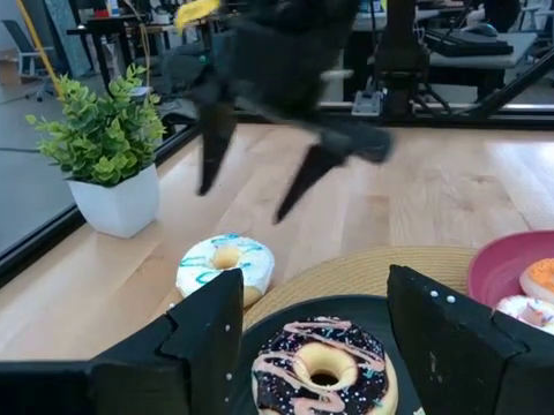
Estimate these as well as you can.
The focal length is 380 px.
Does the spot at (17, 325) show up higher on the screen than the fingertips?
No
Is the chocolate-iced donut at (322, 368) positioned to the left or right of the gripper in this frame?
Right
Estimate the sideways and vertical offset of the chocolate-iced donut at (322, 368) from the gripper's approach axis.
0.7 inches to the right, then 4.4 inches down
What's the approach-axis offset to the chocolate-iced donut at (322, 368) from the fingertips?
Roughly 3.3 inches
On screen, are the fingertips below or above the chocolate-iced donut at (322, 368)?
Above
